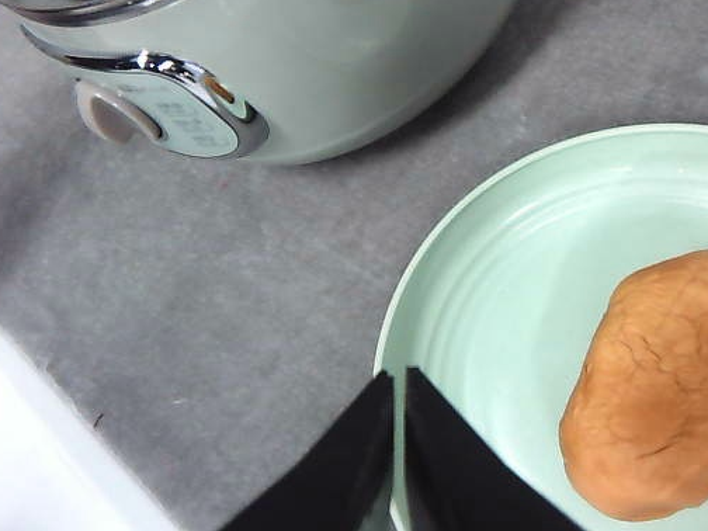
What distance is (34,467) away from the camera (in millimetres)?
361

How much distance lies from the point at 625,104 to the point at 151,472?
28.4cm

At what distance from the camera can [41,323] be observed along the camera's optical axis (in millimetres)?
394

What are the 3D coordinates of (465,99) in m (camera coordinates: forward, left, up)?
(0.309, -0.055, 0.083)

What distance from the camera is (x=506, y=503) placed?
0.078 metres

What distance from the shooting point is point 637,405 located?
0.183 metres

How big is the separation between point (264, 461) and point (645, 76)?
24.3 cm

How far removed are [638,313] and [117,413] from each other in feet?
0.883

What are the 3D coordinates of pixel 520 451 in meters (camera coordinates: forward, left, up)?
(0.246, -0.064, -0.072)

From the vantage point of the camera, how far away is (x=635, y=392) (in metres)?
0.184

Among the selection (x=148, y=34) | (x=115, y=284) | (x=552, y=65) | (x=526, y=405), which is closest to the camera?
(x=148, y=34)

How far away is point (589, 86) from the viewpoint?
281mm

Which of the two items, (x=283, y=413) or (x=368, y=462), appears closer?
(x=368, y=462)

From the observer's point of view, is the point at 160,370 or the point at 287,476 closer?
the point at 287,476

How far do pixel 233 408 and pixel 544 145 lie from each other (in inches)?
7.58

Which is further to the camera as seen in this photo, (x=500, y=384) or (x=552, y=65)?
(x=552, y=65)

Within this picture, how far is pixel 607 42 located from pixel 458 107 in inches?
2.92

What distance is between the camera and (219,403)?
0.320 meters

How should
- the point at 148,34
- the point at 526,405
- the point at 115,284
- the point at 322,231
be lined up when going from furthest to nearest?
the point at 115,284, the point at 322,231, the point at 526,405, the point at 148,34

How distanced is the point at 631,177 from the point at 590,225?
0.081 ft

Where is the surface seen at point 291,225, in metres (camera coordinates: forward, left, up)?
(0.334, 0.033, 0.021)

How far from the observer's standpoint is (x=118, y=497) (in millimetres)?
329

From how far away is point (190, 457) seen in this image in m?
0.318
